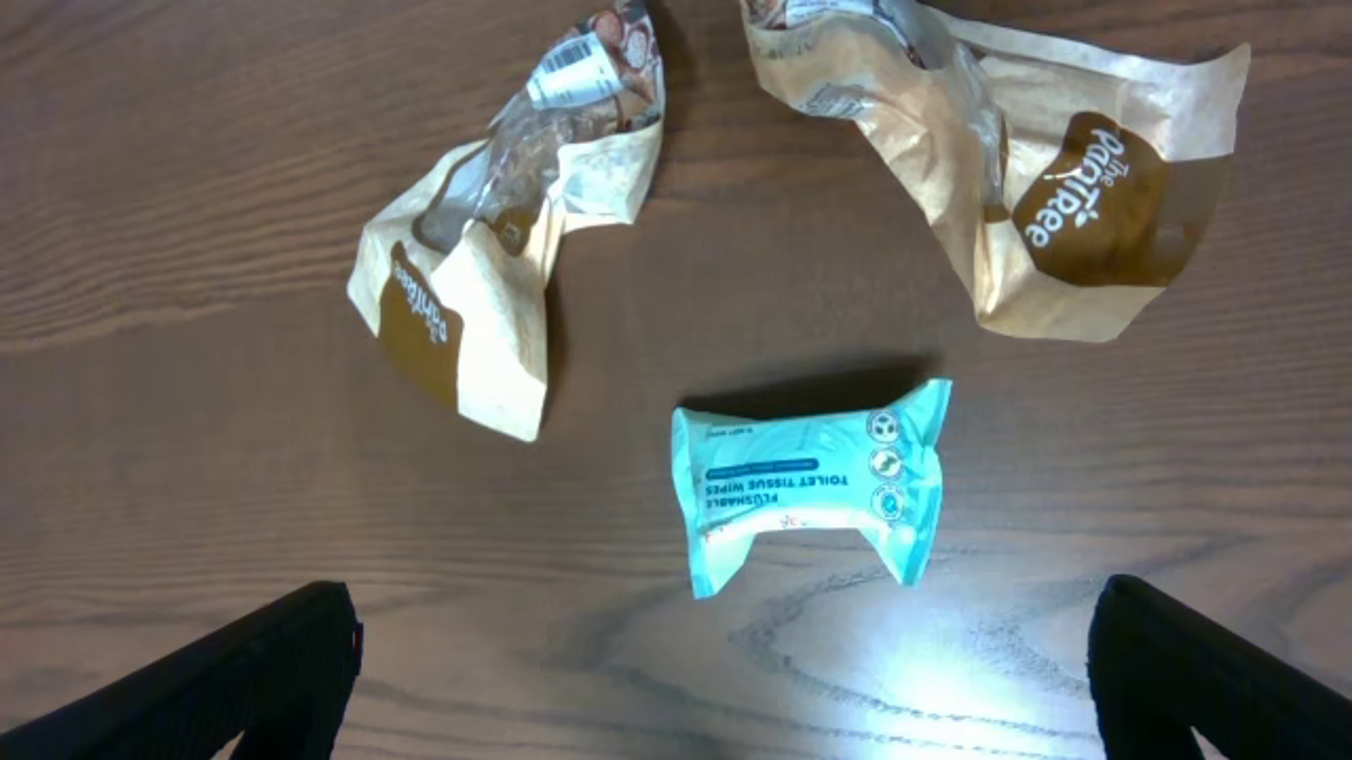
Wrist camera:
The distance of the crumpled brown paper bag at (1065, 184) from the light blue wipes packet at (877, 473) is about 0.131 metres.
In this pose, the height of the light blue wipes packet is 0.049 metres.
